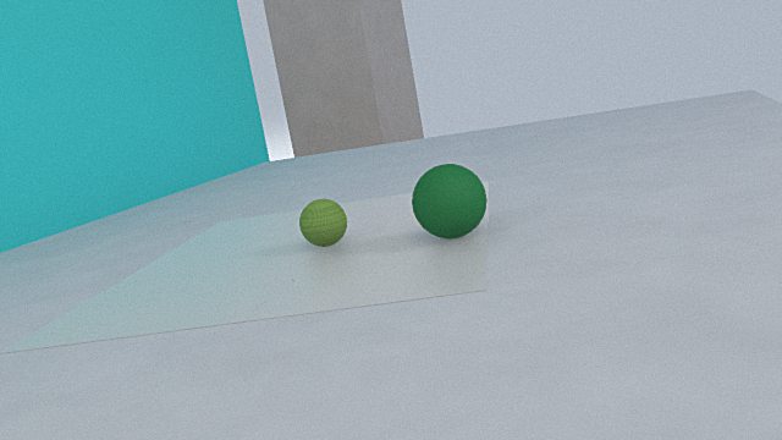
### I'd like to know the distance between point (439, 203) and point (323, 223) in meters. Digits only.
0.110

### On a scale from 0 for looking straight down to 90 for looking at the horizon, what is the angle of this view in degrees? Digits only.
80

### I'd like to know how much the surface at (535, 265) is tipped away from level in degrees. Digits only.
0

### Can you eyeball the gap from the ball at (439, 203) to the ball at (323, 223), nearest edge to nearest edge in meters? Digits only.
0.067

